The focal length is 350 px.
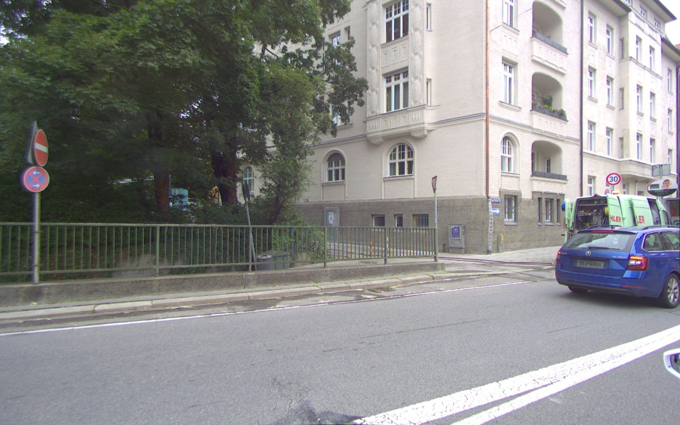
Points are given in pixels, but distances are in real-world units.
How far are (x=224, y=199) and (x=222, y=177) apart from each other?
2126 millimetres

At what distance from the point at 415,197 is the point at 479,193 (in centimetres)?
343

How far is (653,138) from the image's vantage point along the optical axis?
2876 centimetres

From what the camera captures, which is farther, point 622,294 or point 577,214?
point 577,214

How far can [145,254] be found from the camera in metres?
12.2

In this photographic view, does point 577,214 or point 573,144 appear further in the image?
point 573,144

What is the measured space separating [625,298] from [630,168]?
25.8 meters

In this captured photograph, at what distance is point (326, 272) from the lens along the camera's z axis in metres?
8.49

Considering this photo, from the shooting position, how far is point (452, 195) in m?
18.1

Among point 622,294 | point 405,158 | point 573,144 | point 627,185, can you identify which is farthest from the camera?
point 627,185

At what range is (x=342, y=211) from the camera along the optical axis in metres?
22.7

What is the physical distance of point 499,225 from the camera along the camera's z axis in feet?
59.1

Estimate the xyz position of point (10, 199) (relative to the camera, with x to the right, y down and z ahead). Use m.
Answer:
(-9.99, -0.45, 10.48)

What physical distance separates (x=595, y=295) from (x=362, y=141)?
654 inches

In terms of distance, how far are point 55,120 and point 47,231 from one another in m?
3.29

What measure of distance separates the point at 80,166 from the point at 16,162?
16.8 feet

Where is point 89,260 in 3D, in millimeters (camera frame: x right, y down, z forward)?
(-8213, 1417, 11322)

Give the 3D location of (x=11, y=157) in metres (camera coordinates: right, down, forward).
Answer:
(-8.60, -1.43, 9.07)

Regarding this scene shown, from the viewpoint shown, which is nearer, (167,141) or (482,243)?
(167,141)

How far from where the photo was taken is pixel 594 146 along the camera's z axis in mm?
24254

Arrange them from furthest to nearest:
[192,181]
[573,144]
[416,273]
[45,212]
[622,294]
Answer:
[573,144] > [192,181] > [45,212] > [416,273] > [622,294]

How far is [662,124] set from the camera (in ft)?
104

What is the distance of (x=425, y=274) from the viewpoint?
9.38 meters
